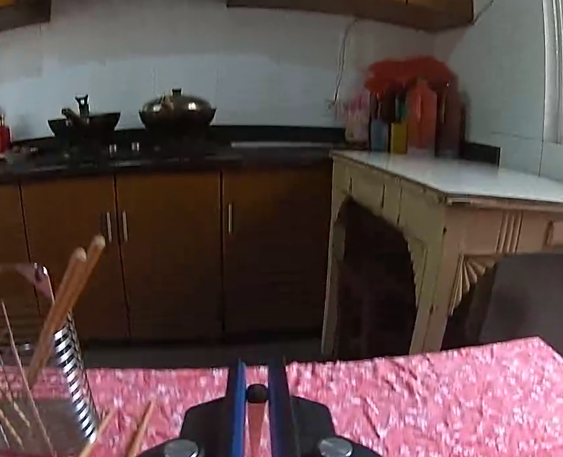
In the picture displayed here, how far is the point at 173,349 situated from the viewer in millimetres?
1518

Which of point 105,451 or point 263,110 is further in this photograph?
point 263,110

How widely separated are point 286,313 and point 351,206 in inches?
20.34

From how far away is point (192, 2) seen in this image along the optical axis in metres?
1.698

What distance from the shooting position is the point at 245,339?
5.243 ft

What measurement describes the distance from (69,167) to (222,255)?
64.6cm

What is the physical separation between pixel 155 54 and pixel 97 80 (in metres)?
0.298

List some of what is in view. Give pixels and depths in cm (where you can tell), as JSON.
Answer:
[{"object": "leaning sticks", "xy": [66, 297], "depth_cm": 24.5}, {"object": "kitchen counter", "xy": [126, 163], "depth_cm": 132.1}, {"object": "wire holder", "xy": [13, 369]}]

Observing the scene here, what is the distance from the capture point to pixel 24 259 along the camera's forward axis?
131.2 cm

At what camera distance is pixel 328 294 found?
151.2 centimetres

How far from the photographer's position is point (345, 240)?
1.438 metres

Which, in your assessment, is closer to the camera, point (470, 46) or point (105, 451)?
point (105, 451)

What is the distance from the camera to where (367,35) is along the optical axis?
74.66 inches

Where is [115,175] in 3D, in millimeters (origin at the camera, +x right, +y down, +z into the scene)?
(-566, -191, 1313)

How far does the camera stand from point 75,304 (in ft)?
4.619

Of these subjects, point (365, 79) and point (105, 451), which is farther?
point (365, 79)

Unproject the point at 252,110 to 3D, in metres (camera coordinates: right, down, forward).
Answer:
(-0.134, -0.565, 1.895)

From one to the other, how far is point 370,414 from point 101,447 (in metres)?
0.274
